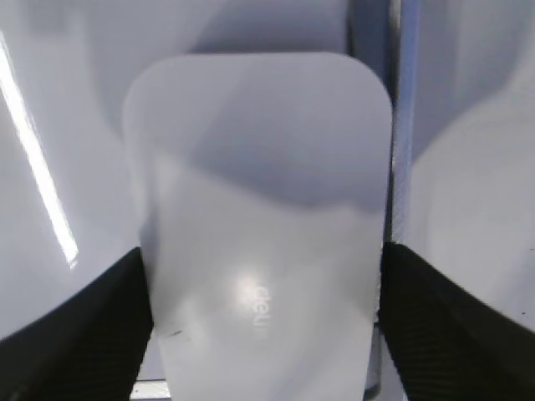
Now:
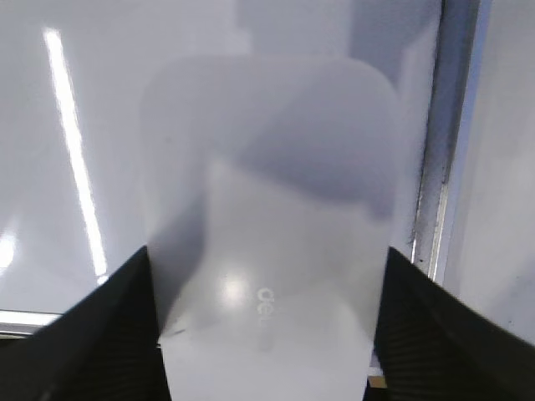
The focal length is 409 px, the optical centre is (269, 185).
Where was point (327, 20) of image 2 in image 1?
out of view
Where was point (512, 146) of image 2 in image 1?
[514, 56]
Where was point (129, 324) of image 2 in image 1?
on the gripper
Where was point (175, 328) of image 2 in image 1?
moved
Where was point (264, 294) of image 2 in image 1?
moved
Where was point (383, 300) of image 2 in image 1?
on the gripper
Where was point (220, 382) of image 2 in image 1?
out of view
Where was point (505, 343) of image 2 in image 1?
on the gripper
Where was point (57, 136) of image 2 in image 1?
out of view
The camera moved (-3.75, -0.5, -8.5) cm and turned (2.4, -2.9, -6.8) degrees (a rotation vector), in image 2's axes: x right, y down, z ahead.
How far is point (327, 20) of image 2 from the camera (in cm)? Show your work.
Same point in image 1: out of view, so can't triangulate
Depth ≈ 18.7 cm
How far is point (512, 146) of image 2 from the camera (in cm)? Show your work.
Same point in image 1: (514, 56)
Lens distortion: small
With the camera's turn undone = (514, 56) rotated by (-2.4, 2.9, 6.8) degrees = (553, 102)
Shift in y = 102 − 146 = -44 px
Pixels from centre = 102 − 185 = -83 px
Depth = (focal length × move down − pixels from centre × move ahead) ÷ shift = (409 × (-0.5) − (-83) × (-8.5)) ÷ (-44) = (-204.5 − 705.5) ÷ (-44) = -910 ÷ (-44) = 20.7 cm
